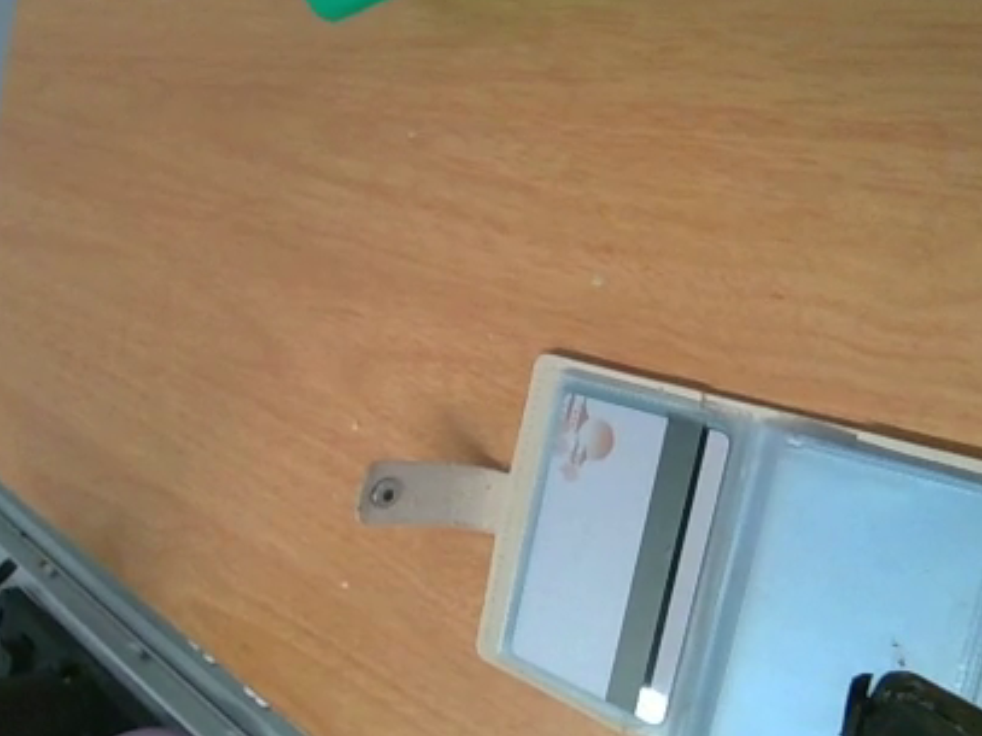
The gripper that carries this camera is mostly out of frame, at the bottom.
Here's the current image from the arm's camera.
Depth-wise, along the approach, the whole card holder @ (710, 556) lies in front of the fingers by fourteen centimetres.
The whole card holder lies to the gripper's right.
